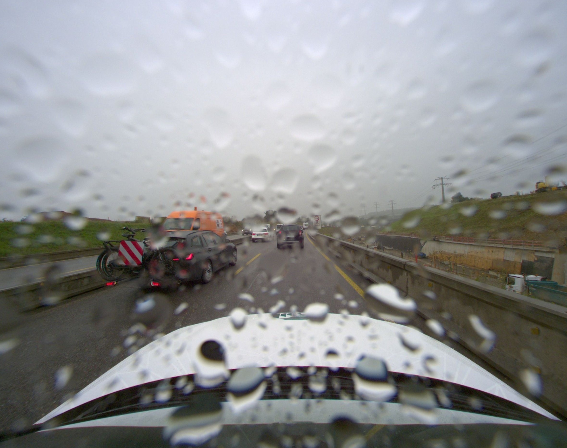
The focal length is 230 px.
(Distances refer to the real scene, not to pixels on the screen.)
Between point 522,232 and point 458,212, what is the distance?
35960mm

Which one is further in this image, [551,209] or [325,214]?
[551,209]

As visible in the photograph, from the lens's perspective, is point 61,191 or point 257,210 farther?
point 257,210

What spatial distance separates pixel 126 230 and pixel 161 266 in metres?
0.97

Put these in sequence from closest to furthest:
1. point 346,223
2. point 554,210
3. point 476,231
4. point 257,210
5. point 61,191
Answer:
1. point 61,191
2. point 257,210
3. point 346,223
4. point 554,210
5. point 476,231

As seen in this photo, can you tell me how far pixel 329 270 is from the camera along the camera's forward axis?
1315 inches

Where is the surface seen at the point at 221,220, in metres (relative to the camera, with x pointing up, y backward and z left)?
(0.25, -18.12, 4.77)

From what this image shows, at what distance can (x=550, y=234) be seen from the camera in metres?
37.4

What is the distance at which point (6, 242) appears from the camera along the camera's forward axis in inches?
656

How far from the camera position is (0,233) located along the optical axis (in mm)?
17405

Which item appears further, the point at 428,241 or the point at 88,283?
the point at 428,241

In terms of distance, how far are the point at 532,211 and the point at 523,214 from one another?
1.46 metres

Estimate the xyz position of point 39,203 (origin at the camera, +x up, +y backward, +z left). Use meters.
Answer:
(0.34, -4.14, 4.21)

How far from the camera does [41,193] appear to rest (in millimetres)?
4087

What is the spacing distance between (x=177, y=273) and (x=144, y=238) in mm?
980

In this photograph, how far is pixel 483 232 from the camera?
52625mm

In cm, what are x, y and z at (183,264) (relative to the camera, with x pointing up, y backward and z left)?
(-88, -514, 218)

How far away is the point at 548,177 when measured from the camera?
5523 centimetres

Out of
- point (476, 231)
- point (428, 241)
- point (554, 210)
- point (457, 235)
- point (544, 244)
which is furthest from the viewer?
point (428, 241)

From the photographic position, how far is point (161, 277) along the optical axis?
4841mm

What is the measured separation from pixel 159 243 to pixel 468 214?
283 ft

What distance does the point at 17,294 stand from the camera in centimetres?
443

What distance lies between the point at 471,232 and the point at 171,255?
71.4m
